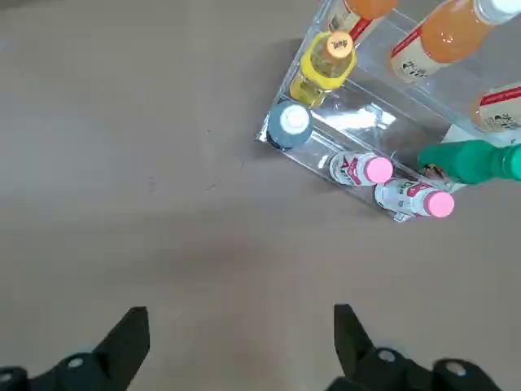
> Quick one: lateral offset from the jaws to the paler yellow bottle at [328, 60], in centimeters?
right by 8.2 centimeters
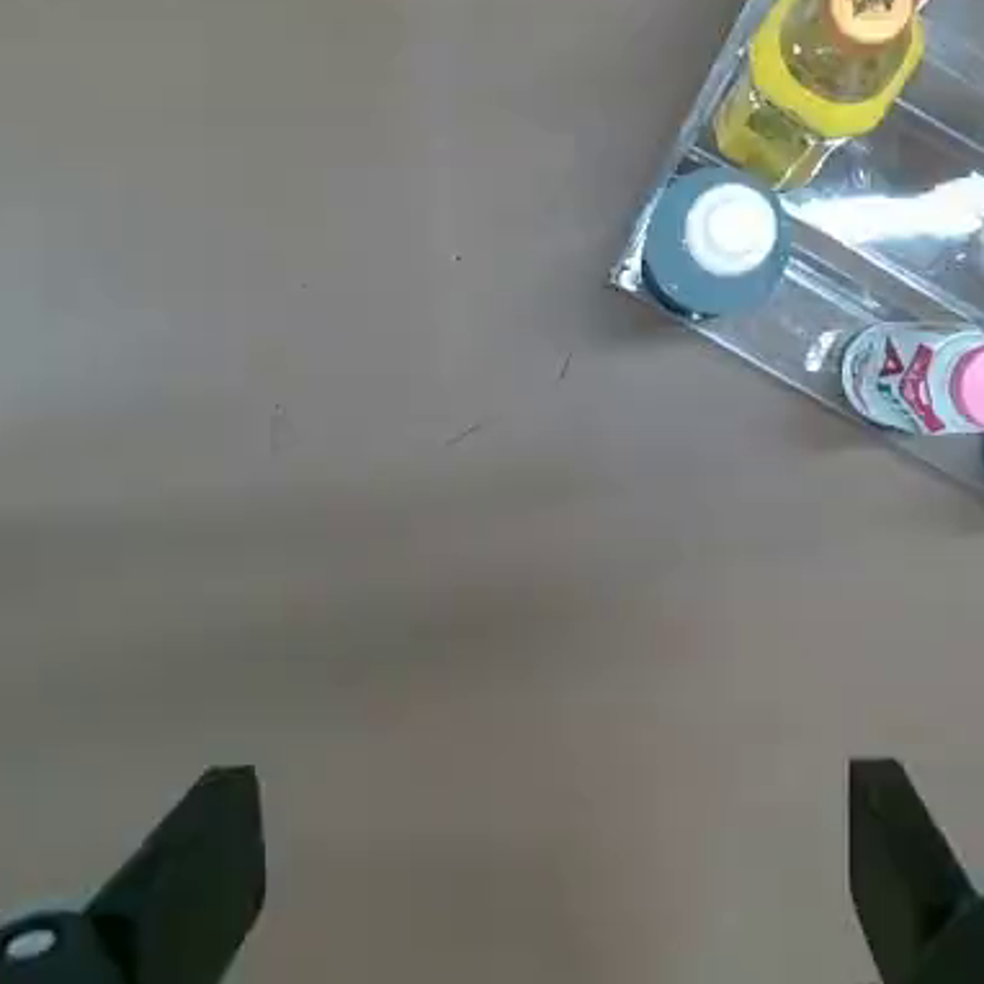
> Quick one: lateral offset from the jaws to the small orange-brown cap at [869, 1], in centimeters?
right by 9.3 centimeters
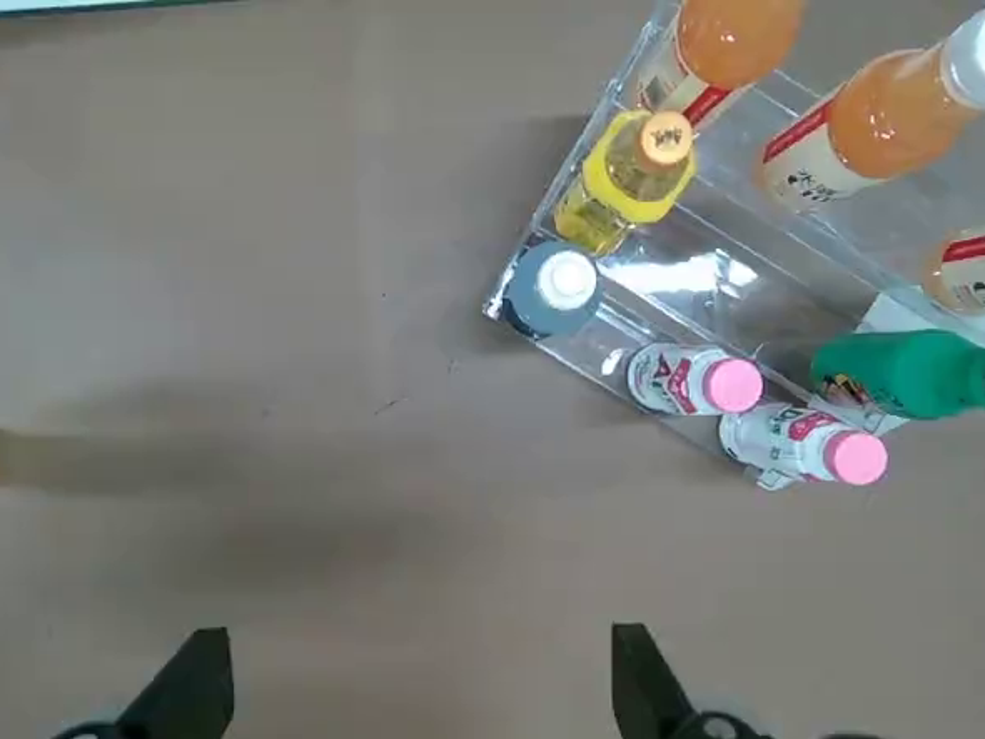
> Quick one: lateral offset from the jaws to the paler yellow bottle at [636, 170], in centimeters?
right by 10.6 centimeters
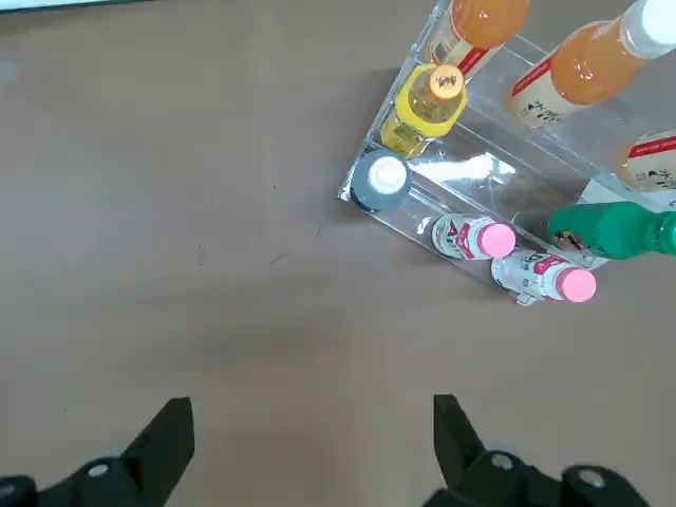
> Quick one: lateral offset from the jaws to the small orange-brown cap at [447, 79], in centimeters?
right by 9.7 centimeters
